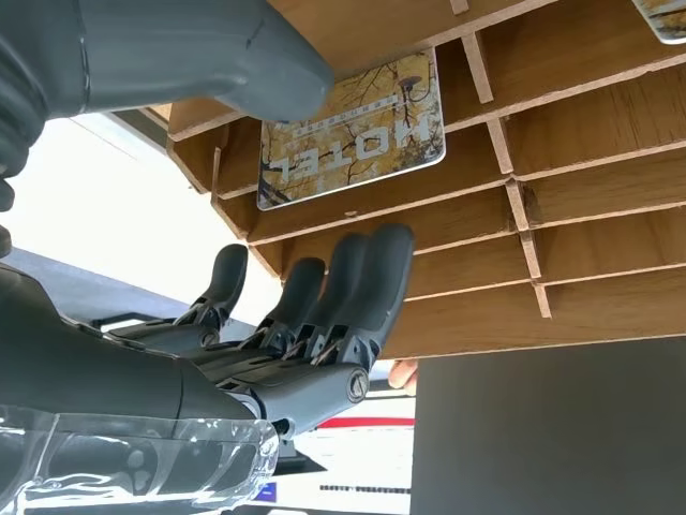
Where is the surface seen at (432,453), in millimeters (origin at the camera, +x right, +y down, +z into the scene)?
(50, 111, 261)

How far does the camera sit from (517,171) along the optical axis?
0.143 meters

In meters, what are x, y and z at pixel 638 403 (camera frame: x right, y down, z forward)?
(0.151, 0.075, 0.239)

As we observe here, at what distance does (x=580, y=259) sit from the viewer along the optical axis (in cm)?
17.1

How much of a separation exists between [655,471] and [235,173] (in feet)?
0.782

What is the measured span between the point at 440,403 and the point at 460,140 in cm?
17.1

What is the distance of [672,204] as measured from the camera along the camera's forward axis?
0.472ft

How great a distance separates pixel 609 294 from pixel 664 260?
3.1 centimetres

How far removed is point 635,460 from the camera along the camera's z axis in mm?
228

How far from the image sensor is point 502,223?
0.162 m

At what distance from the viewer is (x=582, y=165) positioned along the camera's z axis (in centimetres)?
13.7

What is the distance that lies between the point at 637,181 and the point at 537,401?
0.481 ft

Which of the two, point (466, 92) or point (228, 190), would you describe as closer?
point (466, 92)

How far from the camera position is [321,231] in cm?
19.9

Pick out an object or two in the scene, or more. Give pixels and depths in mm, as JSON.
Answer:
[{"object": "room key card printed HOTEL", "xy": [353, 129], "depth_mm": 121}]

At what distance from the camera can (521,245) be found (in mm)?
181

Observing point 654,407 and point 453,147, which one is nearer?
point 453,147

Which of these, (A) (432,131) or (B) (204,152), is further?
(B) (204,152)
